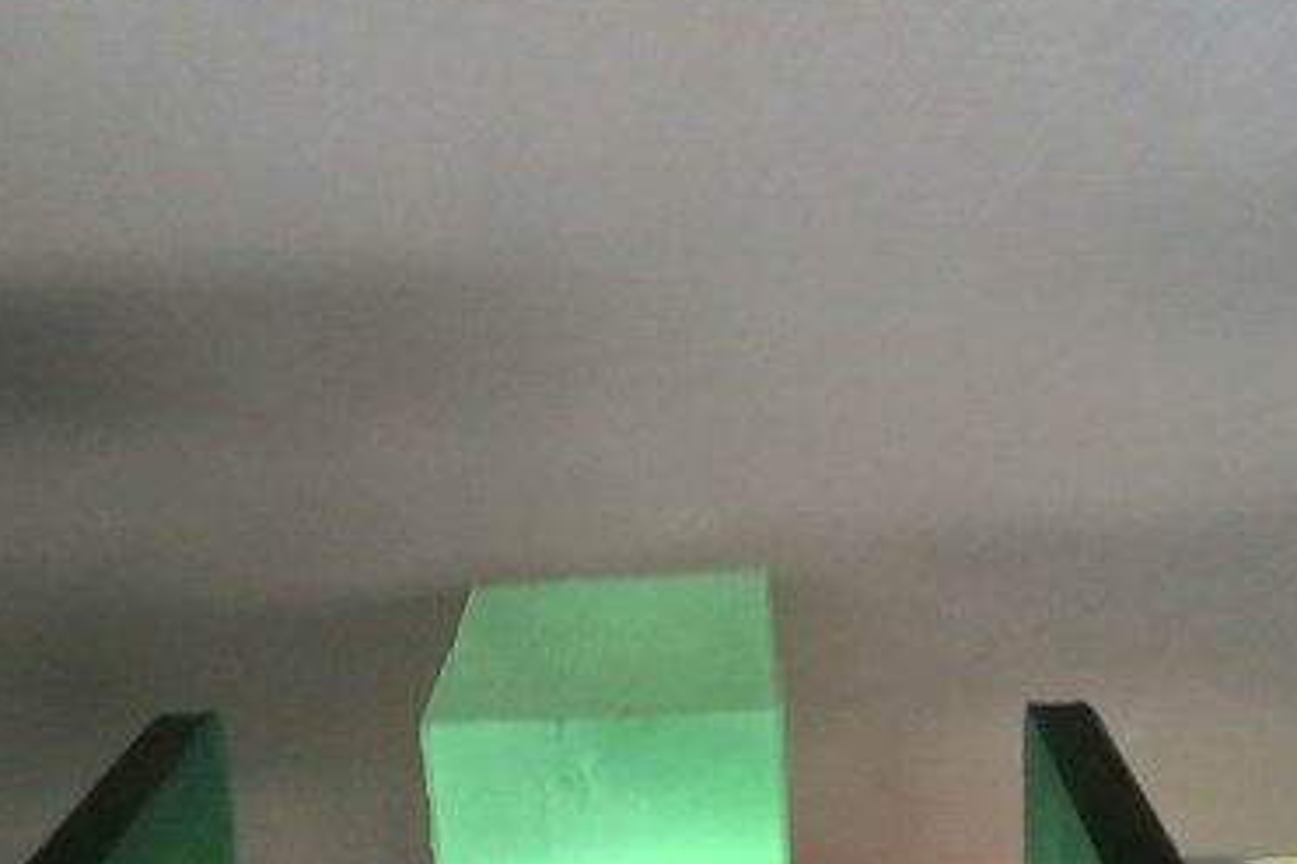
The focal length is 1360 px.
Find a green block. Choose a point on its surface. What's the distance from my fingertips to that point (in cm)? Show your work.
Where the fingertips would meet: pixel (632, 725), depth ≈ 16.4 cm
Green block: pixel (599, 736), depth ≈ 21.1 cm
Ahead = object depth - fingertip depth = 21.1 - 16.4 = 4.7 cm
Right of the fingertips ≈ -0.8 cm
Down from the fingertips ≈ 1.9 cm
Straight-line distance = √(ahead² + right² + down²) = √(4.7² + (-0.8)² + 1.9²) = 5.1 cm
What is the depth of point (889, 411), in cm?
26.6
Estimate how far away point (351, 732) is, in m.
0.276
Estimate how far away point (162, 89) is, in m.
0.261
